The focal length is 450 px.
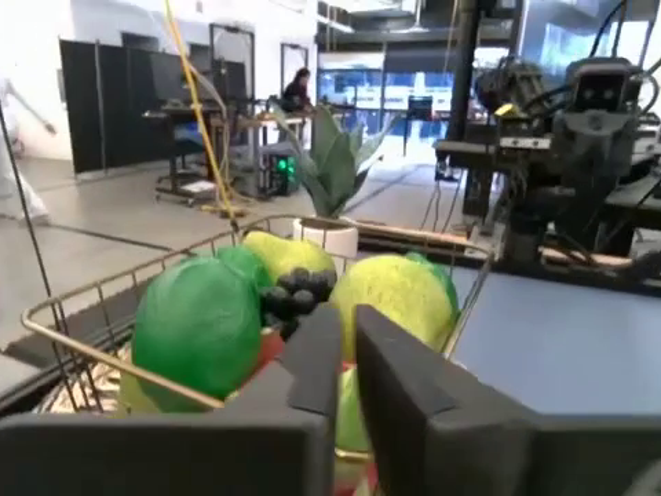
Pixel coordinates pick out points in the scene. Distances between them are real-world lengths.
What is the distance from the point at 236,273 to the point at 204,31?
5.63 metres

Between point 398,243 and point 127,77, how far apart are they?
5.39m

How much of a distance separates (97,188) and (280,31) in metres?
2.71

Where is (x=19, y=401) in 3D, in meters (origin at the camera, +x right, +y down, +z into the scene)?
(-0.254, 0.126, 0.346)

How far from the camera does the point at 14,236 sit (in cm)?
336.3

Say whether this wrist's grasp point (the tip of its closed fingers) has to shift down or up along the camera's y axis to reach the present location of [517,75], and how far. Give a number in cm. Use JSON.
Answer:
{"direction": "up", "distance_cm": 29.2}

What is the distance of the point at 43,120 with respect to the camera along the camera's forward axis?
16.763ft

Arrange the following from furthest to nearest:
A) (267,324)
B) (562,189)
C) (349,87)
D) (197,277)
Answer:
(349,87) > (562,189) > (267,324) > (197,277)

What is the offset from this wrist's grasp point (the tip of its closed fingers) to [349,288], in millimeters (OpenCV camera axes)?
(7, 5, 163)

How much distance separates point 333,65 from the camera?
494.0cm

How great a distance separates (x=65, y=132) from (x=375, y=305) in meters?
6.02

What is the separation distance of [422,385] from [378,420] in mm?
23

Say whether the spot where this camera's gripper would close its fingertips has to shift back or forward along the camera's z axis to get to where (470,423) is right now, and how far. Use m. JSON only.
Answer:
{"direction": "back", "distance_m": 0.055}

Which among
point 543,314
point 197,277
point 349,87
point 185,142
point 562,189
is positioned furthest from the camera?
point 349,87

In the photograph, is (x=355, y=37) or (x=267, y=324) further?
(x=355, y=37)

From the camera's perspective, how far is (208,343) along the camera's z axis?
224mm

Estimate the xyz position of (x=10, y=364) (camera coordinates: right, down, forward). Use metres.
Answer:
(-1.352, 0.492, 1.786)

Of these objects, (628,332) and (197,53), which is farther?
(197,53)

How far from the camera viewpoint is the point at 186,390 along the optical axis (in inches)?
7.28

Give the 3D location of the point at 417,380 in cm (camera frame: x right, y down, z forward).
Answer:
(1.3, 2.0, 6.9)

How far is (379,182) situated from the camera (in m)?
4.74

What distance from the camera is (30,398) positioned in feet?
1.16

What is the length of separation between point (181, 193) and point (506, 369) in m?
4.14

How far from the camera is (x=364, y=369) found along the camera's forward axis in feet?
0.31

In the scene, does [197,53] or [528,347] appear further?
[197,53]

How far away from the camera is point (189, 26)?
198.07 inches

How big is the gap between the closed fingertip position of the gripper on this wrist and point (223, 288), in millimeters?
143
